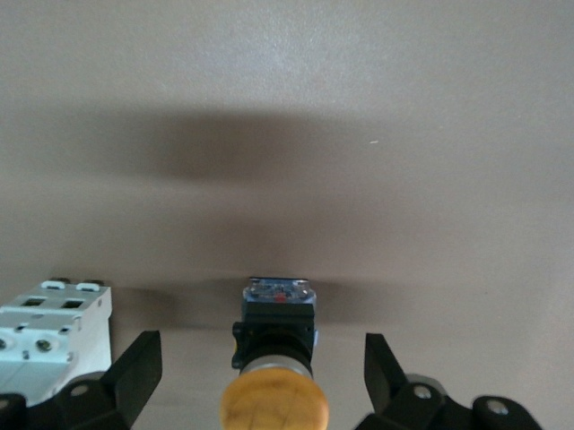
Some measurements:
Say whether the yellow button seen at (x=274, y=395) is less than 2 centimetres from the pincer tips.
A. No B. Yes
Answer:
A. No
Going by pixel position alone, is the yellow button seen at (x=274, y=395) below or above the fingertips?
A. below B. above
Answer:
A. below
